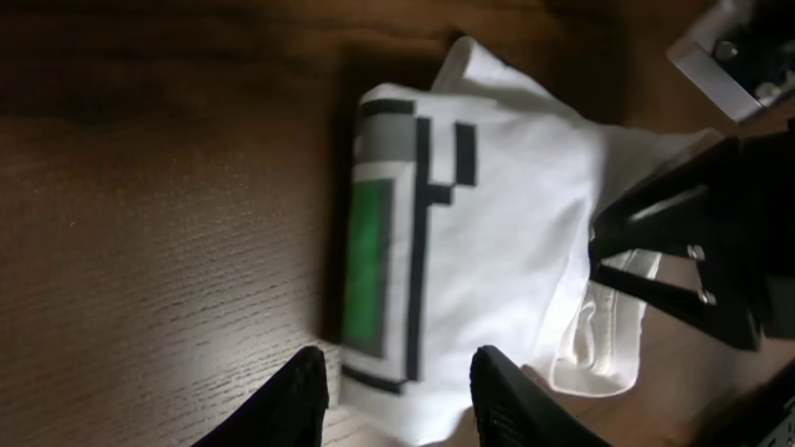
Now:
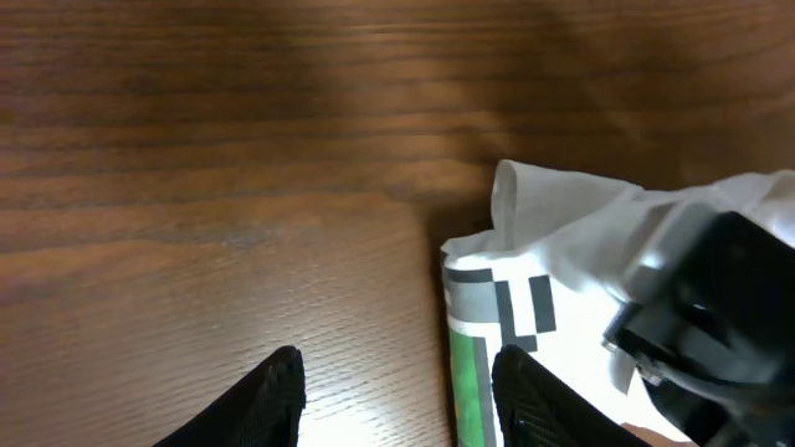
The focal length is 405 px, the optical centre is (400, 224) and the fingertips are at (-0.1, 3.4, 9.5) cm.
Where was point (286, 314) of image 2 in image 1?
[168, 211]
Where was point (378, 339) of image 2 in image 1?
[285, 239]
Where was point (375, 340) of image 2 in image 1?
[282, 240]
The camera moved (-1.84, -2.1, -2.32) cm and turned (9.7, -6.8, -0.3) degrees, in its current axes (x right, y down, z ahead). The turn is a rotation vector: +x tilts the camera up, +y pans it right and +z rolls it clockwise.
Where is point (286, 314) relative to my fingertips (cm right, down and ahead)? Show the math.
In image 1: (168, 211)
Lens distortion: small
With the camera's turn undone = (168, 211) rotated by (-9.7, 6.8, 0.3) degrees = (226, 278)
Disparity in x = 226 - 286 = -60 px
Pixels from centre = 226 - 400 = -174 px
Depth = (focal length · move right - pixels from centre · move ahead) / disparity = (405 · (-1.84) - (-174) · (-2.32)) / (-60) = (-745.2 - 403.68) / (-60) = -1148.88 / (-60) = 19.1 cm
Right of the camera = (x - centre x) · depth / focal length = (286 - 400) · 19.1 / 405 = -5.4 cm
Down from the camera = (y - centre y) · depth / focal length = (314 - 224) · 19.1 / 405 = 4.2 cm
Offset = (right, down, depth) - fingertips = (-5.4, 4.2, 19.1) - (-0.1, 3.4, 9.5) = (-5.3, 0.8, 9.6) cm
Between the fingers? no
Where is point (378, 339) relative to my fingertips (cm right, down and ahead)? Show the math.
In image 1: (285, 239)
Lens distortion: small
With the camera's turn undone = (285, 239) rotated by (-9.7, 6.8, 0.3) degrees = (334, 307)
Disparity in x = 334 - 378 = -44 px
Pixels from centre = 334 - 400 = -66 px
Depth = (focal length · move right - pixels from centre · move ahead) / disparity = (405 · (-1.84) - (-66) · (-2.32)) / (-44) = (-745.2 - 153.12) / (-44) = -898.32 / (-44) = 20.4 cm
Right of the camera = (x - centre x) · depth / focal length = (378 - 400) · 20.4 / 405 = -1.1 cm
Down from the camera = (y - centre y) · depth / focal length = (339 - 224) · 20.4 / 405 = 5.8 cm
Offset = (right, down, depth) - fingertips = (-1.1, 5.8, 20.4) - (-0.1, 3.4, 9.5) = (-1.0, 2.4, 10.9) cm
Between the fingers? no
